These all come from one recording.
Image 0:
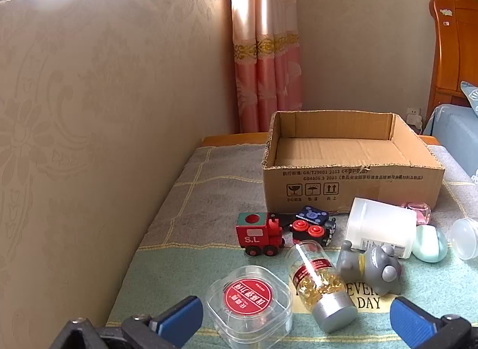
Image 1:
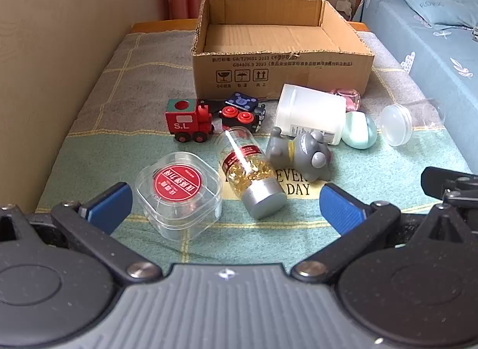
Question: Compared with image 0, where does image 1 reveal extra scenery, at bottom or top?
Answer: bottom

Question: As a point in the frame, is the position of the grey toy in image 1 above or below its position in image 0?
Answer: above

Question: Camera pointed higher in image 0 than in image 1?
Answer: yes

